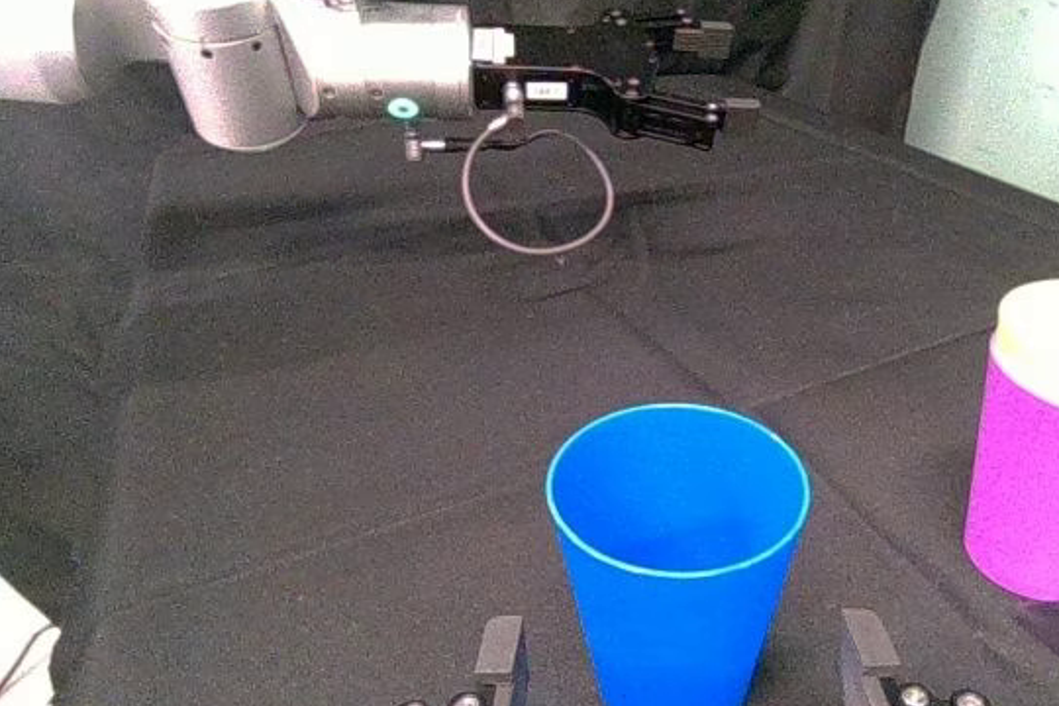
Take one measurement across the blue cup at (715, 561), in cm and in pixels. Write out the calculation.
Actual size ≈ 5.5 cm
Endpoints: (576, 599), (796, 540)
Size in the image = √((796 - 576)² + (599 - 540)²) = 228 px
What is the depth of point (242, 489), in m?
0.311
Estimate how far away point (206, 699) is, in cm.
23.2
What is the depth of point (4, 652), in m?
0.836
